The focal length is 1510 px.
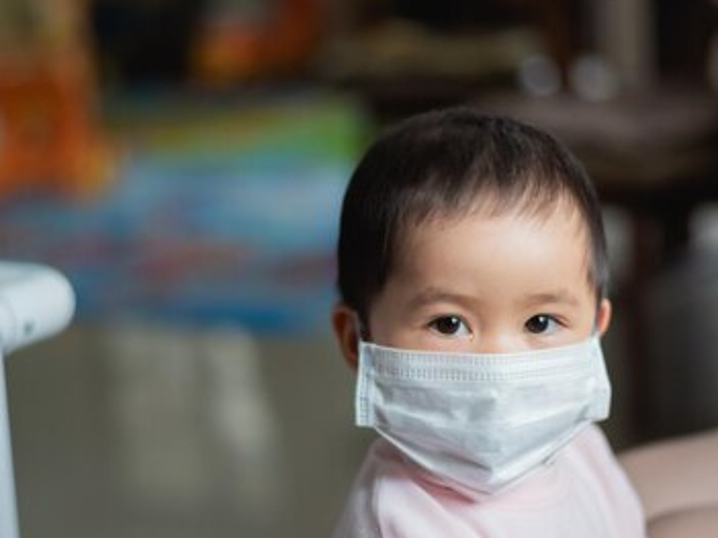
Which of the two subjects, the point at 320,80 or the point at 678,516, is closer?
the point at 678,516

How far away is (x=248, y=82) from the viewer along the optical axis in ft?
24.2

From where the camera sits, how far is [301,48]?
7462 millimetres

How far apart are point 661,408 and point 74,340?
1.52 m

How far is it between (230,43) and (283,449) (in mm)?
4828

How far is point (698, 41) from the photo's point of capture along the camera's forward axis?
3.30 meters

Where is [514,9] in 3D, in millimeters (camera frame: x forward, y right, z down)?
(5794, 593, -990)

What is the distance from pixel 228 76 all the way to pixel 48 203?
2.39 m

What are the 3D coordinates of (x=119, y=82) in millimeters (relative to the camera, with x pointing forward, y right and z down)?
(7633, -1202, -935)

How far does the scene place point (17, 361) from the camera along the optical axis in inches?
142

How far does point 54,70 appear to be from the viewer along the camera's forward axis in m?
5.48

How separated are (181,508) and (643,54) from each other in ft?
9.85

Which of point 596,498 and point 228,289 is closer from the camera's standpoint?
point 596,498

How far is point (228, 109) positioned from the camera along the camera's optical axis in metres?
6.95

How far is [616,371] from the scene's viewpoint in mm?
3095

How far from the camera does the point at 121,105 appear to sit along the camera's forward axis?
7129mm

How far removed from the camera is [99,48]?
7684 millimetres

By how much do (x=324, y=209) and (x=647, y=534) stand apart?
3.78 metres

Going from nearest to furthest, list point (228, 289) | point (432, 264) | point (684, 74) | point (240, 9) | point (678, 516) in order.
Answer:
point (432, 264) → point (678, 516) → point (684, 74) → point (228, 289) → point (240, 9)

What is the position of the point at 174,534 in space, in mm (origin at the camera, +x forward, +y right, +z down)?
(2523, -308, 444)

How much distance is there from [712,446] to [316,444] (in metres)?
1.66

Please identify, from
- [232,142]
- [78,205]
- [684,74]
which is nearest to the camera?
[684,74]

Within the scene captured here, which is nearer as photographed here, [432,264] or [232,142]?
[432,264]
